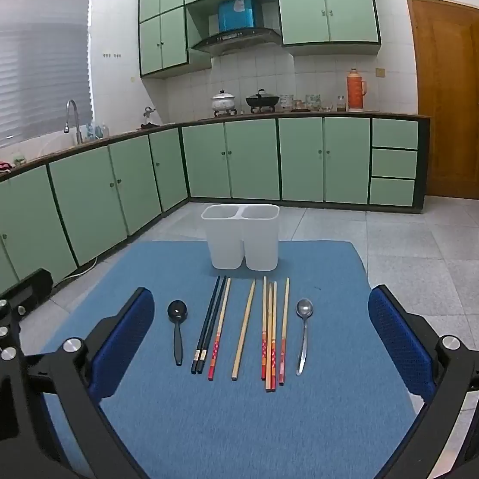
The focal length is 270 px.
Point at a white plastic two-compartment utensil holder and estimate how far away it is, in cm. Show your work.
Position in the image: (239, 230)
Edges: (206, 237), (277, 237)
Size in the image = 277 - 206 = 71 px
Actual size ≈ 13.9 cm
Depth = focal length × actual size / size in the image = 270 × 13.9 / 71 = 52.9 cm
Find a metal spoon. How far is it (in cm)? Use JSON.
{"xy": [303, 308], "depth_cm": 41.4}
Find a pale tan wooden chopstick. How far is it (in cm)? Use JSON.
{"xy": [243, 330], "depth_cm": 37.7}
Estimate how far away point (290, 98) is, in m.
1.984
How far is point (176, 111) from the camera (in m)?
2.797
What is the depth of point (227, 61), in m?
2.405
